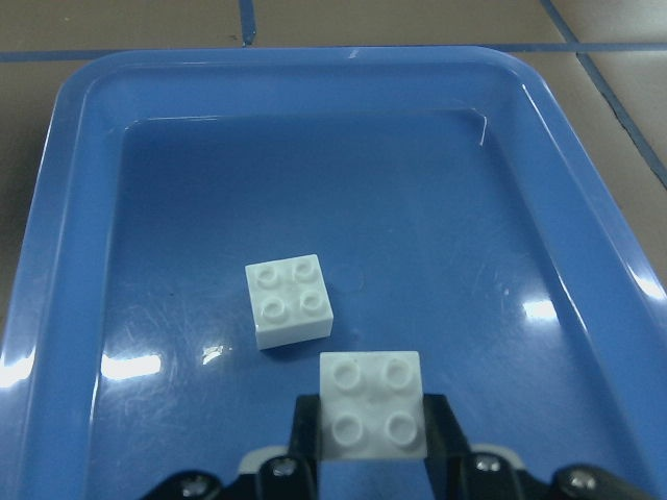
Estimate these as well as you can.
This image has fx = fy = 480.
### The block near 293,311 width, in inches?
About 1.2 in, judging by the image.

